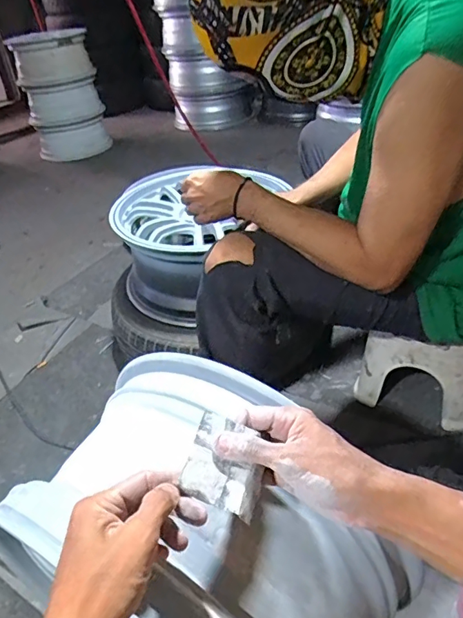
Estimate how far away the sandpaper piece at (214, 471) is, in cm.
38.5
